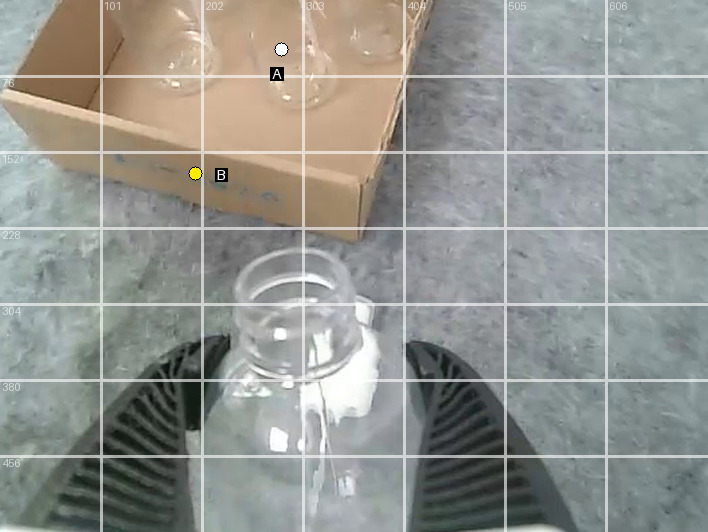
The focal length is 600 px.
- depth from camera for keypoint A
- The camera is 32.5 cm from keypoint A.
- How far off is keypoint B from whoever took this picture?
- Estimated at 25.2 cm.
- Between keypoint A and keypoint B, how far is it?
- The distance is about 11.1 cm.
